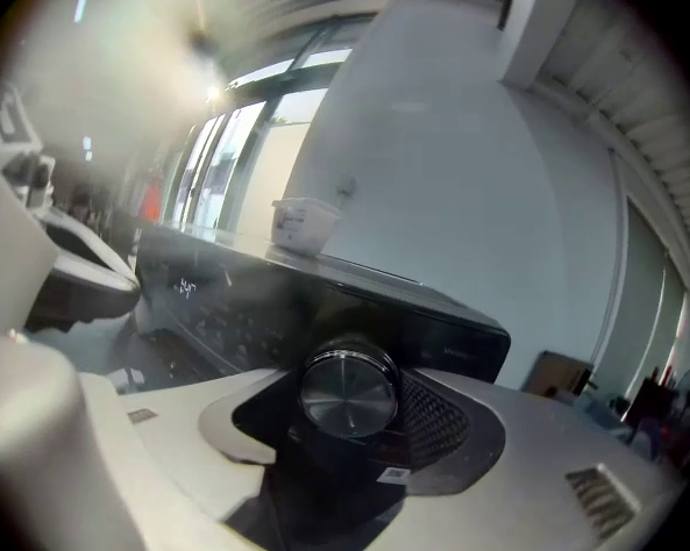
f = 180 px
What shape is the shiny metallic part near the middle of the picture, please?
Round, like a disc
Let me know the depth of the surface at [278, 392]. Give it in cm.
Approximately 7.1 centimeters
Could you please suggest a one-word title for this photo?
Dial
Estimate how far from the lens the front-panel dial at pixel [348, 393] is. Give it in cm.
Approximately 8.9 centimeters
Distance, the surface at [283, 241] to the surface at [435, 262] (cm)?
Approximately 70.7 centimeters
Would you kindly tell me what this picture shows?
A wide-angle view shows a gripper in front of a black appliance with a round metallic dial and a lit display, with a white container on top and a pale wall and windows behind.
